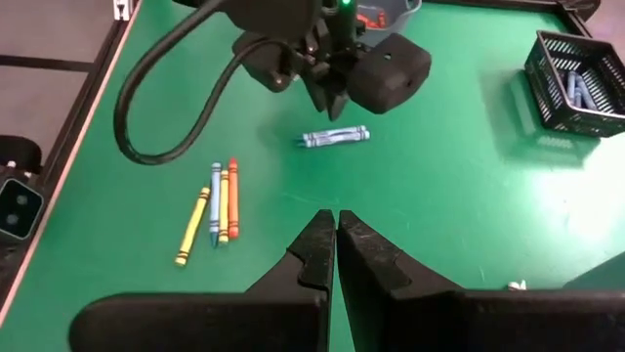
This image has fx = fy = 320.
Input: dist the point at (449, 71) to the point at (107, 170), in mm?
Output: 460 mm
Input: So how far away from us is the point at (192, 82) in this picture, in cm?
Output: 40.0 cm
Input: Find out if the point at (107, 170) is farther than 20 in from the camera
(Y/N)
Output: N
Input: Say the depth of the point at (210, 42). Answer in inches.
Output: 17.5 in
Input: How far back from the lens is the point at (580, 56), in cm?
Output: 46.2 cm
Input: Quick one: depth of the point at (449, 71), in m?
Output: 0.463 m
